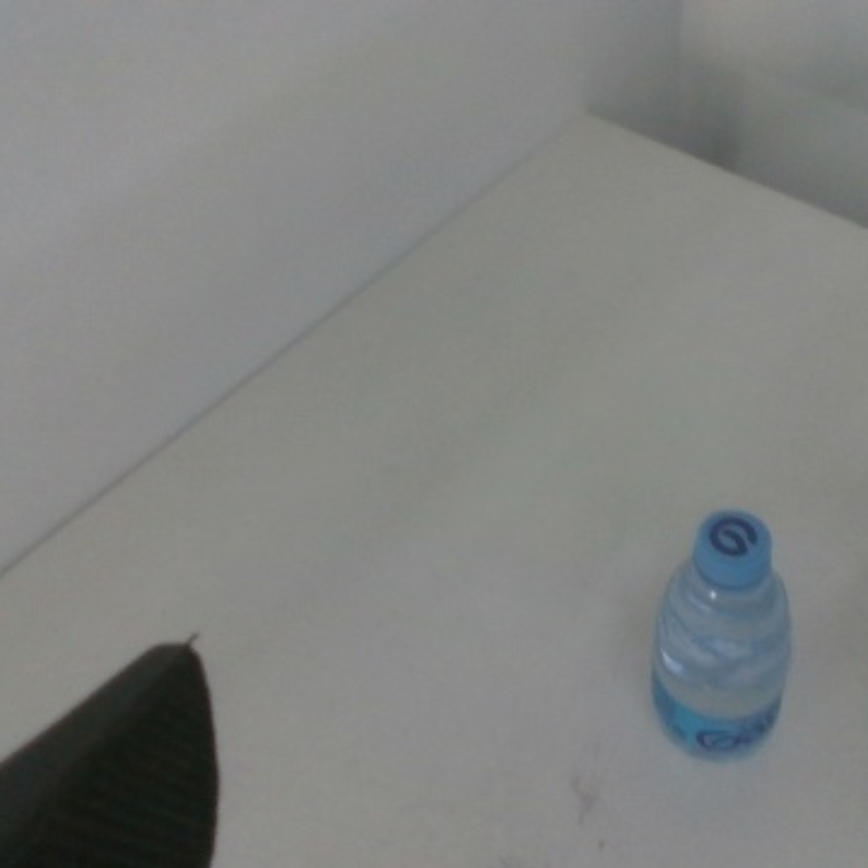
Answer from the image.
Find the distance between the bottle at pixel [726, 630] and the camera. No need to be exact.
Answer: 49 centimetres
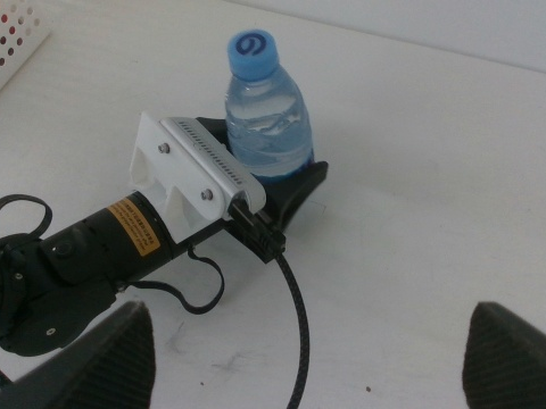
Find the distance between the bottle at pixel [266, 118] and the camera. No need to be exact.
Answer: 33 centimetres
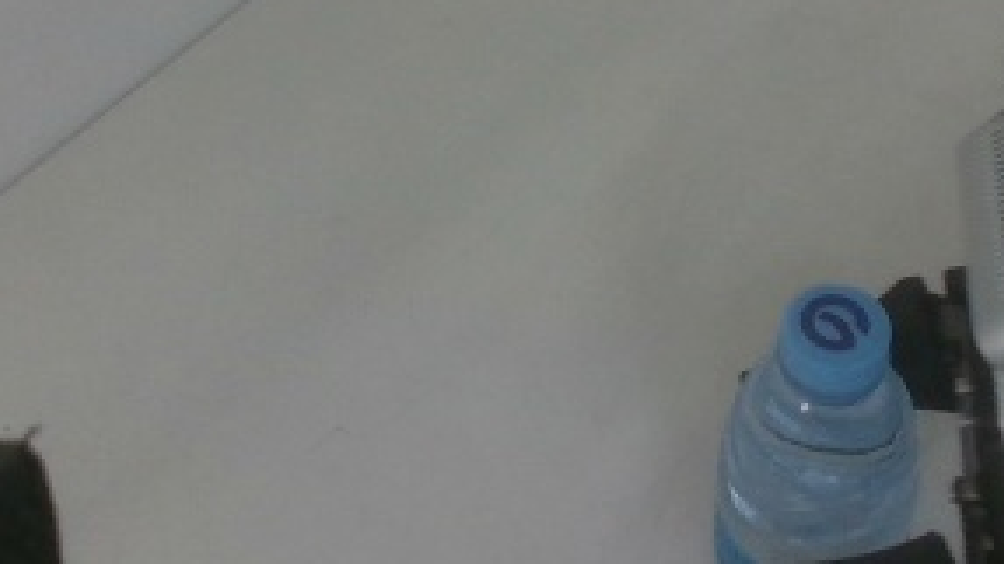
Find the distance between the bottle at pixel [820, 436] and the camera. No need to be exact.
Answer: 48 centimetres
